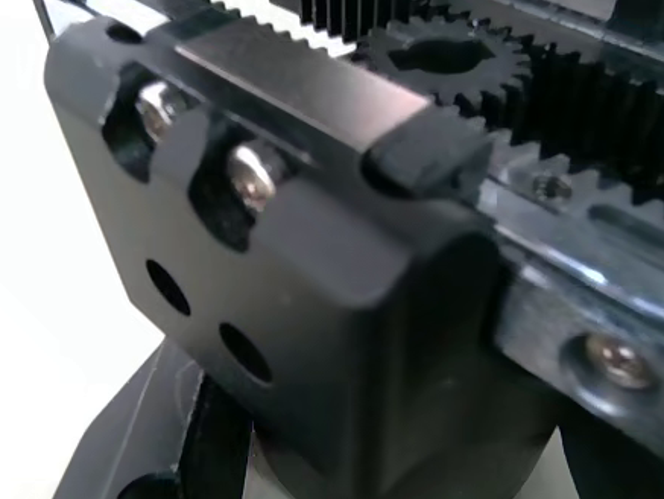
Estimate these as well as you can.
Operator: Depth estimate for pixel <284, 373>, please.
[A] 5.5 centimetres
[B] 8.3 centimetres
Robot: [A]
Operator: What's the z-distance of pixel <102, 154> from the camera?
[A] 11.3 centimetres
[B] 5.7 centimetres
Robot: [B]
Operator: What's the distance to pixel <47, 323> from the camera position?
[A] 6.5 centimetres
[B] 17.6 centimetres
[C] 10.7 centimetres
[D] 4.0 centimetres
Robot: [C]
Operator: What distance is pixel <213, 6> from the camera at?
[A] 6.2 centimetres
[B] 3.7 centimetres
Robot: [A]
